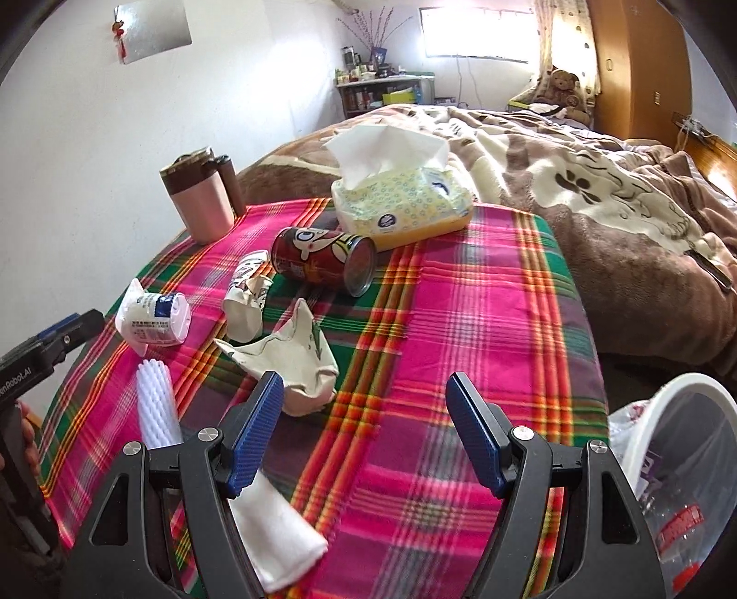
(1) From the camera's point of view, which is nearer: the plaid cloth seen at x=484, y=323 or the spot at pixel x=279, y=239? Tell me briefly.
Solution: The plaid cloth seen at x=484, y=323, I think.
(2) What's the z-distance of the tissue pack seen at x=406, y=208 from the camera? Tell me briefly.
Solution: 24.6cm, roughly.
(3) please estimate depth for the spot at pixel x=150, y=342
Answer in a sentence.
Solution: The camera is 21.2cm from the spot at pixel x=150, y=342.
